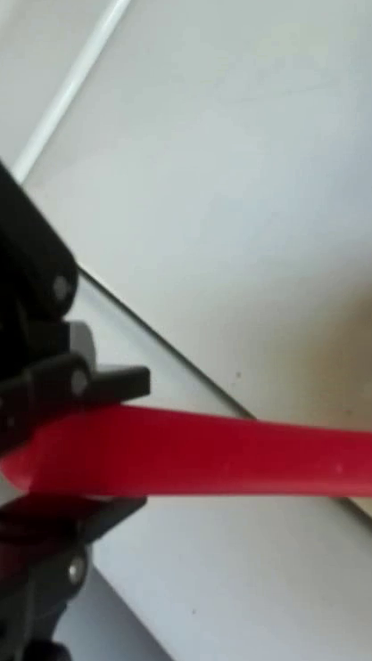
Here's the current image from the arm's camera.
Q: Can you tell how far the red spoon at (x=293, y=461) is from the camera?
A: Roughly 6 inches.
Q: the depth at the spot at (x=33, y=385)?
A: Roughly 4 inches.
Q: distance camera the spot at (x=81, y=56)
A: Roughly 12 inches.
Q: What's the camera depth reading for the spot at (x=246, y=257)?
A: Roughly 10 inches.
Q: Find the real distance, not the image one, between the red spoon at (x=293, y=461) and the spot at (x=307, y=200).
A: Roughly 5 inches.
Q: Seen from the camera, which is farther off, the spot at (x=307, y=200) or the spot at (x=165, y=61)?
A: The spot at (x=165, y=61).
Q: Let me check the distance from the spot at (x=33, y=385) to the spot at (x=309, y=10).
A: Roughly 8 inches.
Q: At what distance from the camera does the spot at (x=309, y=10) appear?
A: Roughly 10 inches.
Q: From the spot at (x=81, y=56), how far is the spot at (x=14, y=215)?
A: Roughly 9 inches.
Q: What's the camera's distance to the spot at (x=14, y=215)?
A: Roughly 4 inches.
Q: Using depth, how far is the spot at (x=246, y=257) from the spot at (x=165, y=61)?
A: Roughly 4 inches.
